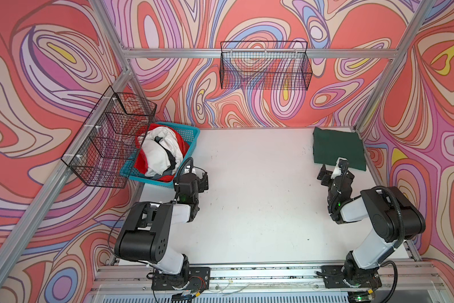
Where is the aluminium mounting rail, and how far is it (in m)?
(268, 288), 0.733 m
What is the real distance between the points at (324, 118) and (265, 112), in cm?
35.7
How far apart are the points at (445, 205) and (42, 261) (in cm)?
123.1
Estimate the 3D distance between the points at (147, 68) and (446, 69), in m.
1.194
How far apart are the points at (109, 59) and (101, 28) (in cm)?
11.0
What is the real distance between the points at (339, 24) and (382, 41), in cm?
21.6
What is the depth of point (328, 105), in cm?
117.7
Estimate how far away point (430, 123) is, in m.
0.770
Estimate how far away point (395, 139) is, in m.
0.969
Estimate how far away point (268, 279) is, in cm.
75.4
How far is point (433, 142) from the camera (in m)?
0.762
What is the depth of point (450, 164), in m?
0.697
